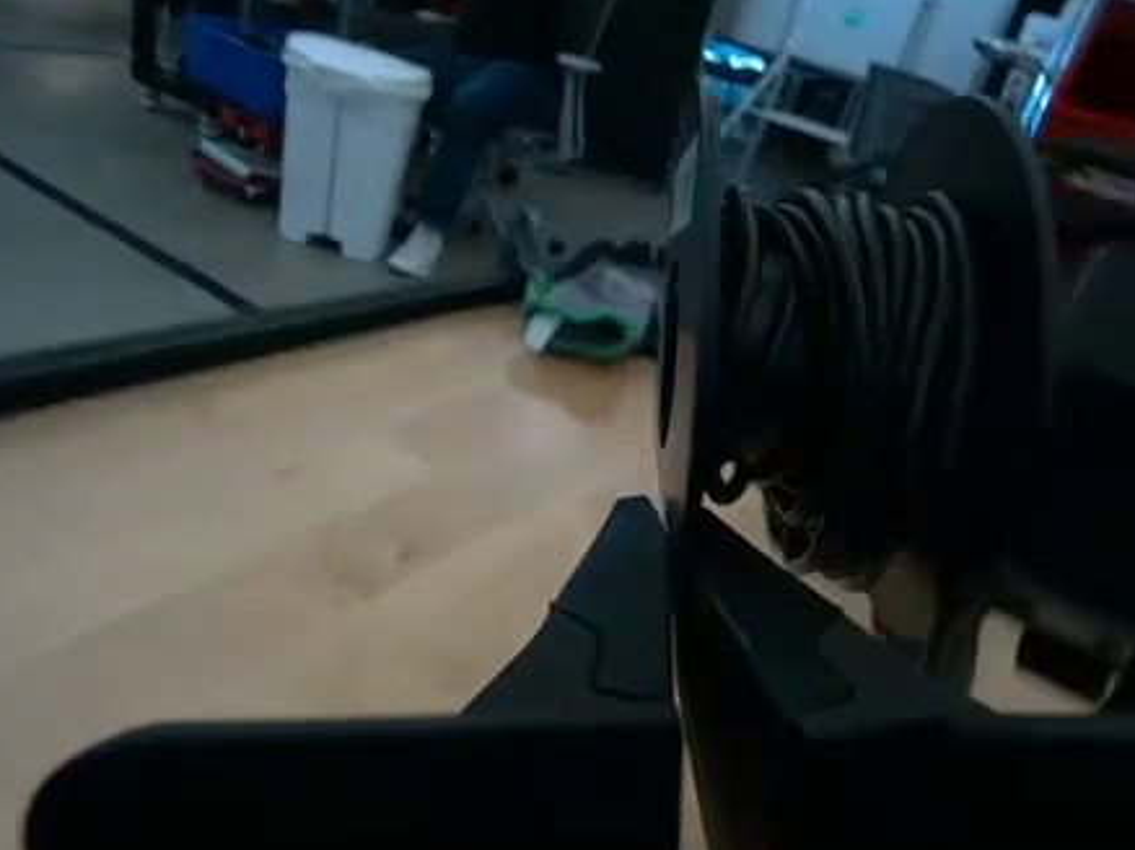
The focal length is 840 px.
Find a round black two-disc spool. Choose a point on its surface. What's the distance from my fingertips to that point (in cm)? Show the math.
Where the fingertips would meet: pixel (679, 550), depth ~ 11.0 cm
Round black two-disc spool: pixel (690, 304), depth ~ 9.6 cm
Forward = object depth - fingertip depth = 9.6 - 11.0 = -1.4 cm
Right of the fingertips ~ 0.0 cm
Down from the fingertips ~ -3.0 cm
Total distance = sqrt(forward**2 + right**2 + down**2) = sqrt((-1.4)**2 + 0.0**2 + (-3.0)**2) = 3.3 cm
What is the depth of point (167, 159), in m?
3.316
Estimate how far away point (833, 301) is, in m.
0.107
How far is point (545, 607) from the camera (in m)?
0.323
